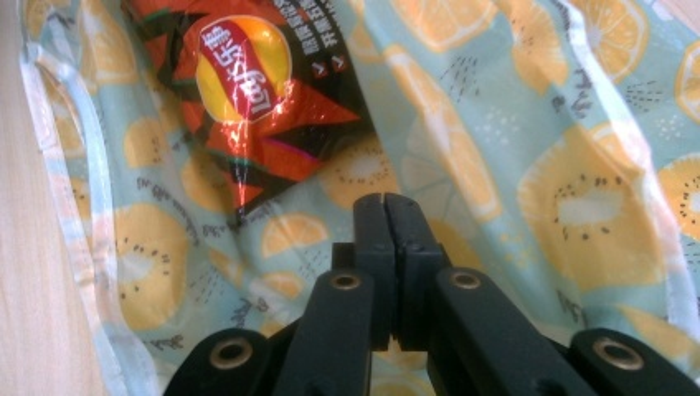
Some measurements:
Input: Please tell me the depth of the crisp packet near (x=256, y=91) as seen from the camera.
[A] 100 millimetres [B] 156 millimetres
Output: B
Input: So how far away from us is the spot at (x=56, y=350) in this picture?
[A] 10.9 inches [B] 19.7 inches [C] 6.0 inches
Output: C
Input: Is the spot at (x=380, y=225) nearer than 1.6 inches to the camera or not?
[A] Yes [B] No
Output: B
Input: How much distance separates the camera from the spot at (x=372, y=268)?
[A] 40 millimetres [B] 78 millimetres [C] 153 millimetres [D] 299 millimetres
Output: B
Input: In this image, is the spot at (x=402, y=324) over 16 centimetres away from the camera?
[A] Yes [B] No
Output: B
